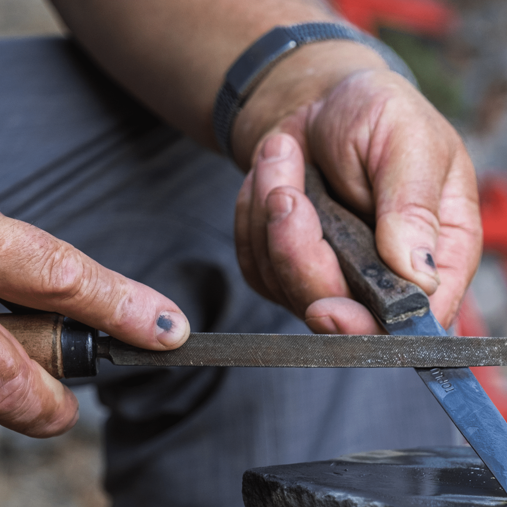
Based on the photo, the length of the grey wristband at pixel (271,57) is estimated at 7cm.
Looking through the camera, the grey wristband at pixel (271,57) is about 42cm away.
